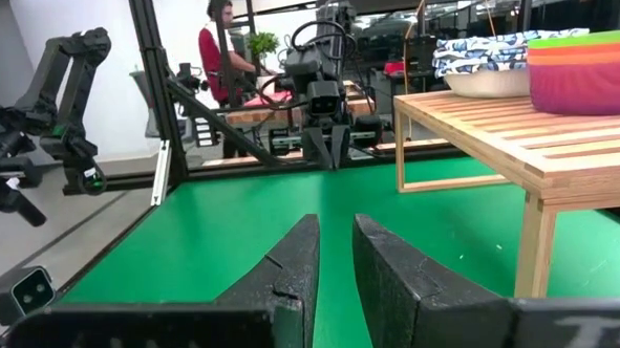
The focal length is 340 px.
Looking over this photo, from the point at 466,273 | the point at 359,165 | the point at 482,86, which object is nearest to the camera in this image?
the point at 466,273

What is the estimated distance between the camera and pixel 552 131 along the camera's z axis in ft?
0.89

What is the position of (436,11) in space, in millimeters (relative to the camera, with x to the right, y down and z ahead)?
(1669, -2143, 4486)

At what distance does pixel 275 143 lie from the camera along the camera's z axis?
56.6 centimetres

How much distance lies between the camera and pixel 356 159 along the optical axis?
785 millimetres

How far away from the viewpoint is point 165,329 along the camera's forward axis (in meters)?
0.04

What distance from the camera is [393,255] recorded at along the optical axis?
0.08 meters

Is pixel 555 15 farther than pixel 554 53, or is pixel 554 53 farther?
pixel 555 15

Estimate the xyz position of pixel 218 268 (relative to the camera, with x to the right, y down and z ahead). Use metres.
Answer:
(-0.117, 0.122, 0.439)

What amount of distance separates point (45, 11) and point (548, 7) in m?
5.82

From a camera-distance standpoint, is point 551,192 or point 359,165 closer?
point 551,192

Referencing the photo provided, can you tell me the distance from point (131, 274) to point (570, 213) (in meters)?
0.61

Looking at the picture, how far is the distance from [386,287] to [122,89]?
4347mm

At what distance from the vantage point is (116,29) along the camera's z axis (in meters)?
3.58

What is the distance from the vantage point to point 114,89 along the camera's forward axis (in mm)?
3769

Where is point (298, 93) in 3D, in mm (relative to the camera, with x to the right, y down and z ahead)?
(-19, -136, 583)

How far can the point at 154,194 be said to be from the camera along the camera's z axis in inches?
27.90

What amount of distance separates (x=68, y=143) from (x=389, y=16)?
179.98 inches

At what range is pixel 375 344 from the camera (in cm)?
8.5

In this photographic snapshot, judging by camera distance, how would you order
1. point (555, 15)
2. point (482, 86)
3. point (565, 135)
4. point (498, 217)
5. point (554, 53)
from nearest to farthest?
point (565, 135)
point (554, 53)
point (482, 86)
point (498, 217)
point (555, 15)

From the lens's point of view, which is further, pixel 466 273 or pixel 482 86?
pixel 482 86

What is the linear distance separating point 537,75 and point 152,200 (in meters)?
0.68

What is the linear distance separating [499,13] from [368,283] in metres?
5.45
